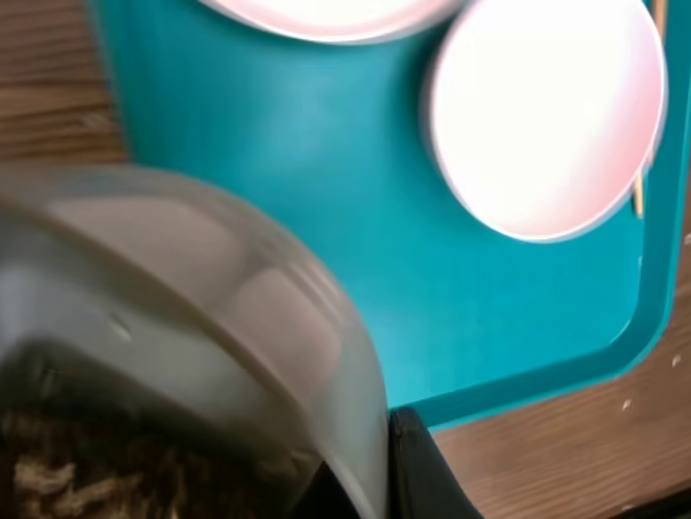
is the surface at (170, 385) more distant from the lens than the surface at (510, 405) No
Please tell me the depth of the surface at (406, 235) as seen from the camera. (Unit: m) Approx. 0.256 meters
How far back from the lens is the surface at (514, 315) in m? Approx. 0.288 meters
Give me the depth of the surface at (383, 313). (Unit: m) Approx. 0.267 meters
